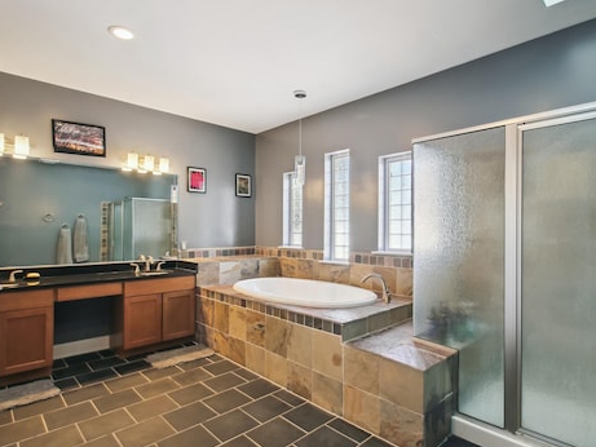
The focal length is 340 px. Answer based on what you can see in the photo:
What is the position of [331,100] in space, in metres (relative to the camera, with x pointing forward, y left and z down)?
(3.82, -0.39, -1.40)

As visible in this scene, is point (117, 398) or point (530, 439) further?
point (117, 398)

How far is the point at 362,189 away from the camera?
12.4ft

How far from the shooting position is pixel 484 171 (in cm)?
218

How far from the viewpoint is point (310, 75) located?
3.18 m

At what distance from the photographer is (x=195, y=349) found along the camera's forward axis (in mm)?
3831

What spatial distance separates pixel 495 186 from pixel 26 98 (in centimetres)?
422

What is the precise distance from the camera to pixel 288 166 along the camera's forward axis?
4757 mm

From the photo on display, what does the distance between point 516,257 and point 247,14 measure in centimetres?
233

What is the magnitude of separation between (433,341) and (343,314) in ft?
2.33

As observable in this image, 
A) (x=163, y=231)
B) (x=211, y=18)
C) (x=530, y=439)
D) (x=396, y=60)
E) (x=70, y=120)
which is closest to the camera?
(x=530, y=439)

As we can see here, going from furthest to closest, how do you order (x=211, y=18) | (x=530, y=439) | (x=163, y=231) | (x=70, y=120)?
1. (x=163, y=231)
2. (x=70, y=120)
3. (x=211, y=18)
4. (x=530, y=439)

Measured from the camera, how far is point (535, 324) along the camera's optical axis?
1.96m

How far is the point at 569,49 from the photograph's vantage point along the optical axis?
2.25 m

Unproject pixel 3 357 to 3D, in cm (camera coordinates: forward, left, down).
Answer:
(294, 235, 107)

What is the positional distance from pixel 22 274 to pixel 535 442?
14.3ft

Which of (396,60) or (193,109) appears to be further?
(193,109)

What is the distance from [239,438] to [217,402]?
52 cm

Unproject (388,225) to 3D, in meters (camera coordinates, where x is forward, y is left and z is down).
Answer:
(3.62, -0.98, 0.02)

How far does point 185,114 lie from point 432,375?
401cm

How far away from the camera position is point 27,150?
3.42m

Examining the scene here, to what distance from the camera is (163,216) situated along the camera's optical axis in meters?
4.43

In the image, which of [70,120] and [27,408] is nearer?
[27,408]
